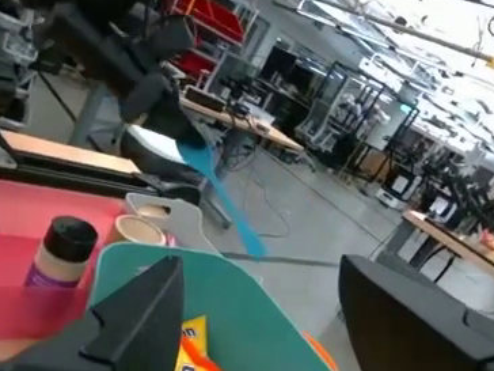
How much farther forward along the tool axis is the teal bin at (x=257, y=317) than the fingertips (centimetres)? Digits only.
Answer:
28.5
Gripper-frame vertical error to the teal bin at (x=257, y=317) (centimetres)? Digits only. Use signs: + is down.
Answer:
22.0
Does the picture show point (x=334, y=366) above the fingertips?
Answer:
no
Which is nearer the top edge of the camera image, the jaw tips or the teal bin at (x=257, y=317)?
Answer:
the jaw tips
